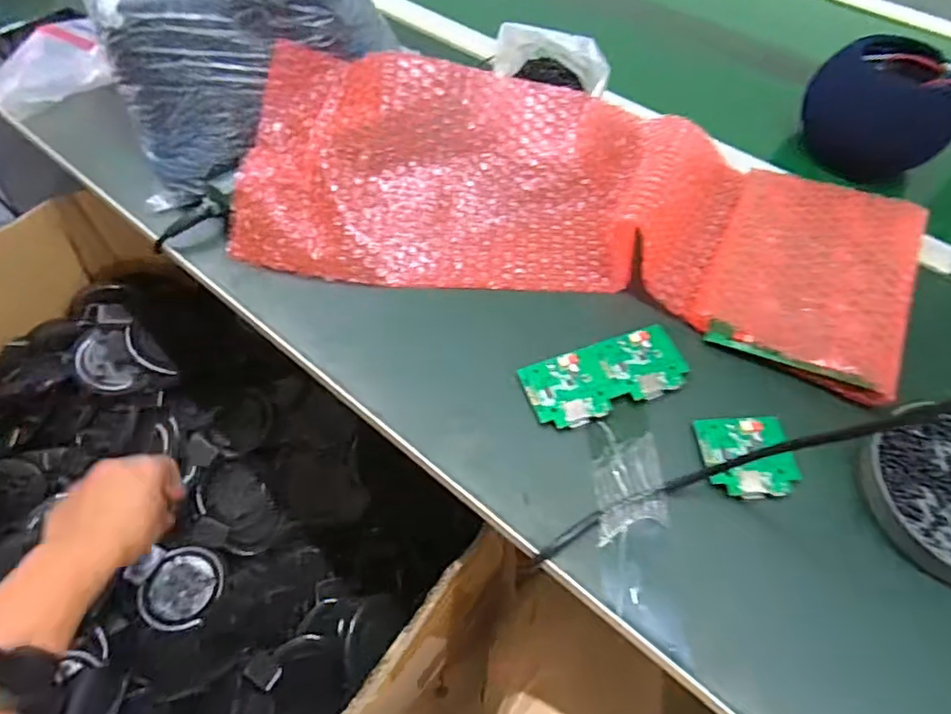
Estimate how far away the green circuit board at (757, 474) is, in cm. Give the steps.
Edge pixels: (700, 458), (795, 458)
Real span ~ 6.3 cm
Apparent span = 795 - 700 = 95 px
Focal length ~ 570 px
Distance = focal length * real span / apparent span = 570 * 6.3 / 95 = 37.8 cm
